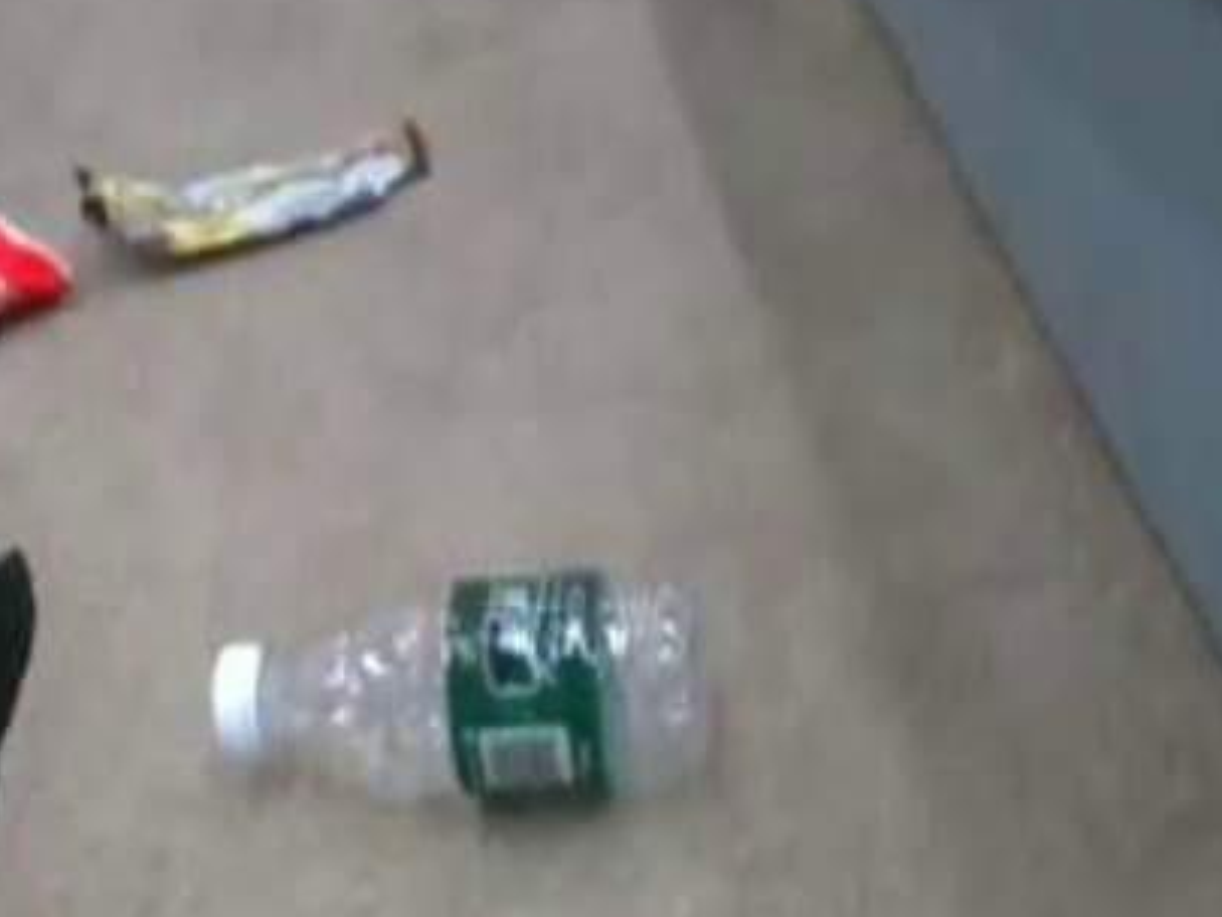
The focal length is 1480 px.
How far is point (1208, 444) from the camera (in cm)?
51.1
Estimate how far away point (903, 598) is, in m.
0.574
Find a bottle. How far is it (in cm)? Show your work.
Location: (538, 686)
Edges: (216, 718), (700, 675)
Apparent size = sqrt((700 - 216)^2 + (718 - 675)^2) = 486 px
True size: about 17.5 cm
Depth = focal length * true size / apparent size = 1480 * 17.5 / 486 = 53.3 cm
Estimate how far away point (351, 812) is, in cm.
54.5
